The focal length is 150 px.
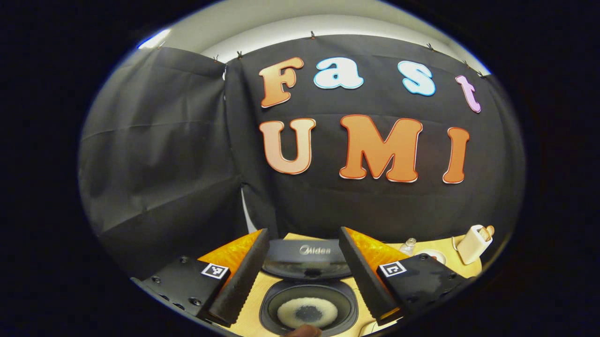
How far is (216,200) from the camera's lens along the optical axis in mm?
738

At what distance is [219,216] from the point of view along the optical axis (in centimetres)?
75.5

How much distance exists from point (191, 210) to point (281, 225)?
636 millimetres

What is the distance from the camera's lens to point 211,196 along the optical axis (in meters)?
0.704

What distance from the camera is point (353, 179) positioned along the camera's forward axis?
0.609 m

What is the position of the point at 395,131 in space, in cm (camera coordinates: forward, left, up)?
(48.8, -37.3, 17.0)

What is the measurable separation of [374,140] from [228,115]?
34.11 inches

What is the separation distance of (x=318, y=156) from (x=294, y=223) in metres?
0.474

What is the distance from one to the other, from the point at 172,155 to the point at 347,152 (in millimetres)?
781

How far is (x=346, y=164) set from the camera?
0.613 m

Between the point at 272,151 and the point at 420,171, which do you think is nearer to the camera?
the point at 420,171

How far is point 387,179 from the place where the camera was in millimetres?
541

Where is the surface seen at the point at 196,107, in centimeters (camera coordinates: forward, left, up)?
(61.5, 57.8, 39.3)

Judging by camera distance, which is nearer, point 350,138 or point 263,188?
point 350,138

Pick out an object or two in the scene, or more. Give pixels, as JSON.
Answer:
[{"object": "rice cooker", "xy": [306, 309]}]

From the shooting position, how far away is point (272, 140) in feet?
2.549

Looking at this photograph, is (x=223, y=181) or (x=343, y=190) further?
(x=223, y=181)

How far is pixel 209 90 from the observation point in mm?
690
